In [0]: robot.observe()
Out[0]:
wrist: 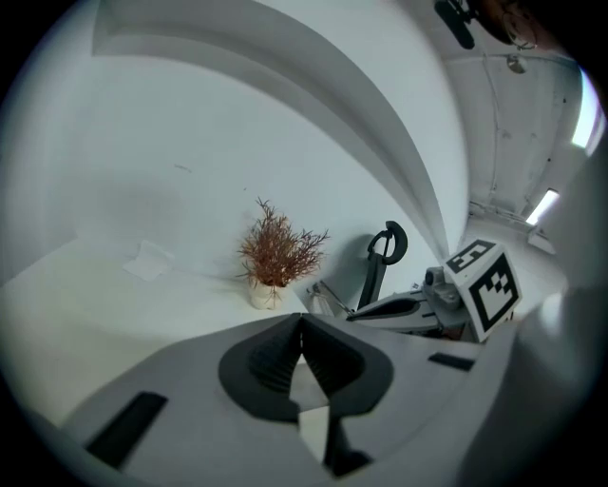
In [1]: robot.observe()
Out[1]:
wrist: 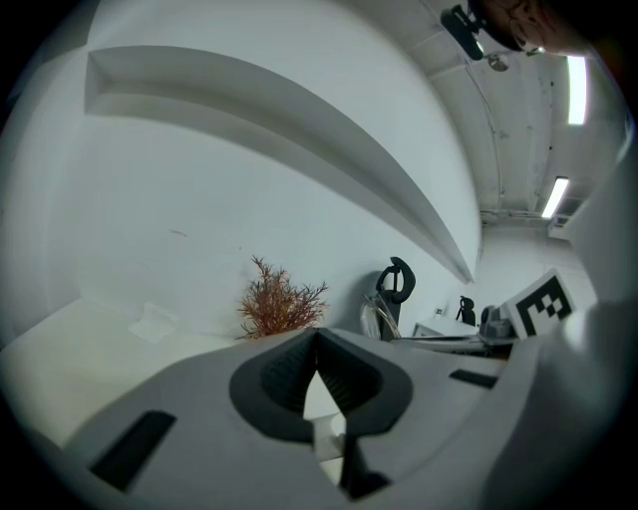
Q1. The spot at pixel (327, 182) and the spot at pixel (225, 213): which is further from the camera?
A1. spot at pixel (327, 182)

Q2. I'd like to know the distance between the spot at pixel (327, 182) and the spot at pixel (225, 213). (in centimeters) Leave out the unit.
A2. 34

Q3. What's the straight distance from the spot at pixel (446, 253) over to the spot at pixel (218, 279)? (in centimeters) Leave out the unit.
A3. 187

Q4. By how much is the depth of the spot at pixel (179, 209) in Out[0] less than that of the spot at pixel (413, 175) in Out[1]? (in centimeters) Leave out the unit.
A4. 21

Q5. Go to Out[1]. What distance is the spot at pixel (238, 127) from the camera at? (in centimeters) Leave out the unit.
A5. 32

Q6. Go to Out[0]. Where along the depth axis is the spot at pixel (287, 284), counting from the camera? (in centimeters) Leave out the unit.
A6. 38

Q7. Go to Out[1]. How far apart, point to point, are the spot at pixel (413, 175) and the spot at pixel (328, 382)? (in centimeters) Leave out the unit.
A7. 70

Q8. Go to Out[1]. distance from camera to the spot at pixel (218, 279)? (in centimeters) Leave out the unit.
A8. 37

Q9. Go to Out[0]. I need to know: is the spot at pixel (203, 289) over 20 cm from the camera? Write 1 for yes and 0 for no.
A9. 1

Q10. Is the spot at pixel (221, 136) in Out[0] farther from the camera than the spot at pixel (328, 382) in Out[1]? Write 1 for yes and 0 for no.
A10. 1

